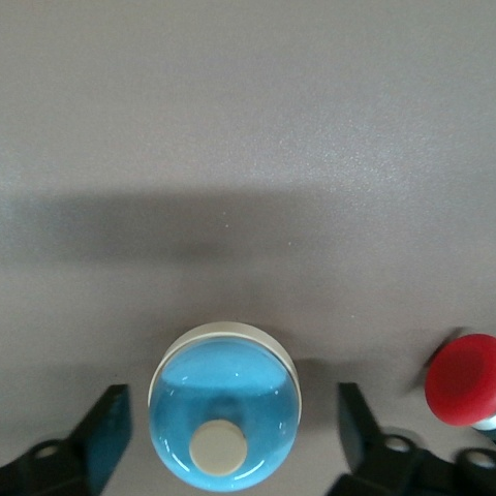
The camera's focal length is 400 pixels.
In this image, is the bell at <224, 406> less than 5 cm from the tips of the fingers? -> Yes.
